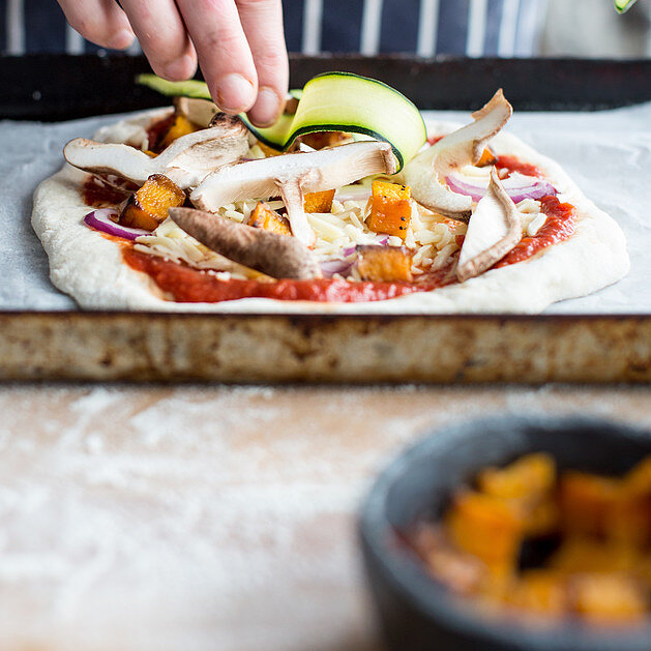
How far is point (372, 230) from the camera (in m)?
0.75
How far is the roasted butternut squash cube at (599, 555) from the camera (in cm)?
51.3
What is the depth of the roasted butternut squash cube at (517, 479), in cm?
54.2
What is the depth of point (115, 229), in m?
0.75
